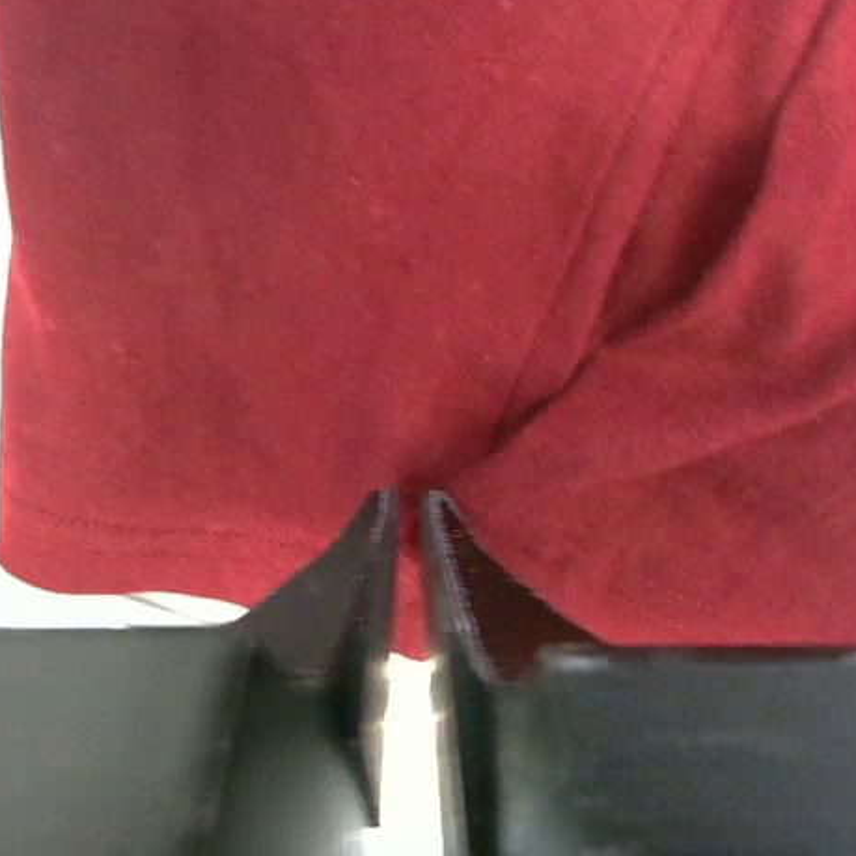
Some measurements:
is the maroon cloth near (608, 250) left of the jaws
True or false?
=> False.
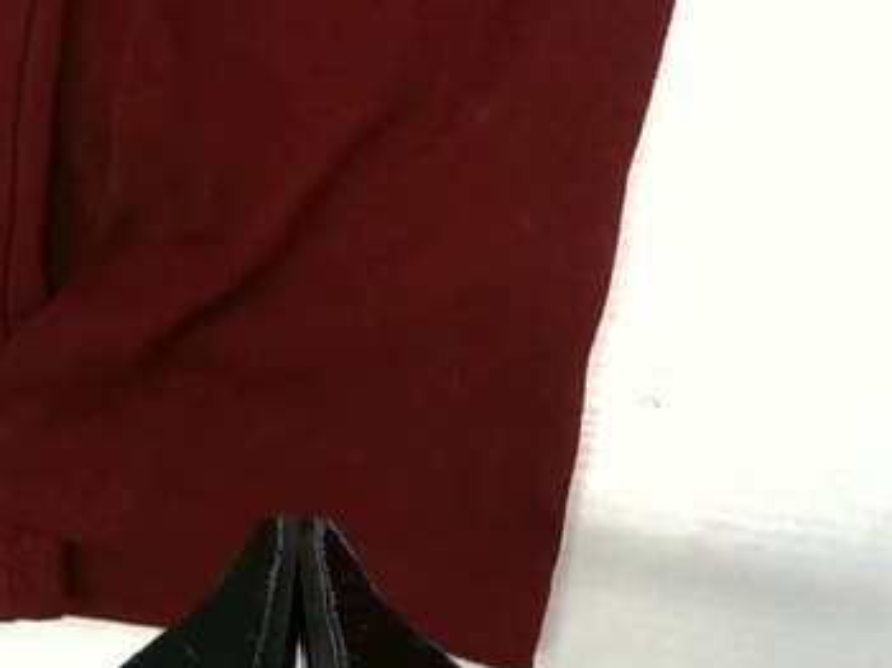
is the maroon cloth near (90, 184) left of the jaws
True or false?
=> True.
